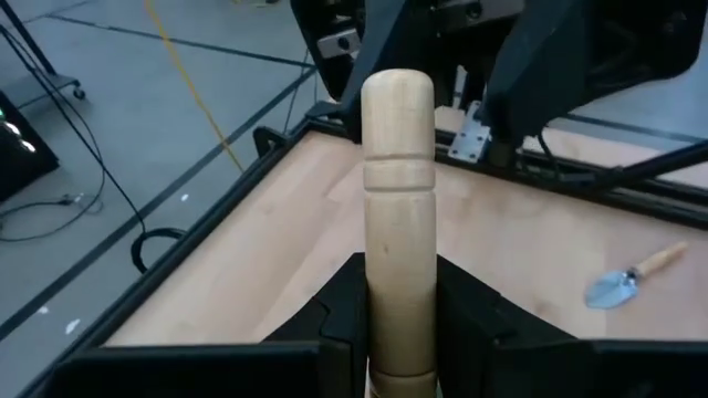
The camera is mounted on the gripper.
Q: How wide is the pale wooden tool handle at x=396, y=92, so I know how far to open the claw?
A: 1.6 centimetres
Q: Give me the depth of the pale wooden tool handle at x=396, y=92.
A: 8.1 centimetres
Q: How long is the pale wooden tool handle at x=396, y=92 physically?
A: 7.1 centimetres
